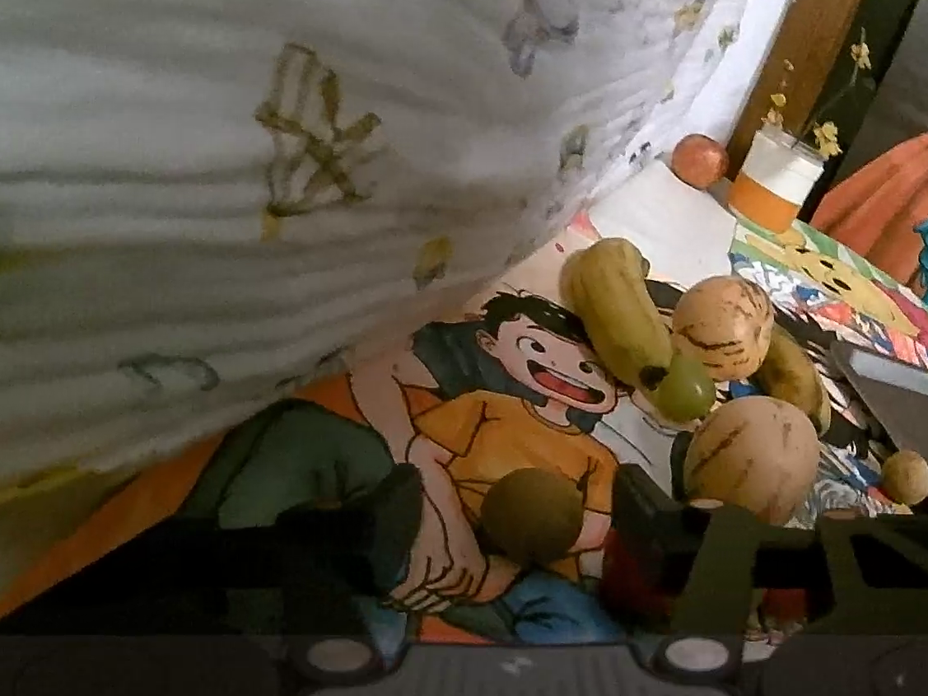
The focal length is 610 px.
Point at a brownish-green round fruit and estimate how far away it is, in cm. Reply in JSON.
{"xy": [533, 517], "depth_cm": 16.1}
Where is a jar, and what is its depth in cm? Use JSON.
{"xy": [771, 179], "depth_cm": 58.3}
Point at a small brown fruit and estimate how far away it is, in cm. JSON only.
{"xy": [906, 478], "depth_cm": 25.6}
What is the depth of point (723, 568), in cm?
7.9
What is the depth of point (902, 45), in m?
0.70
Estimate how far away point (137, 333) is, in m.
0.09
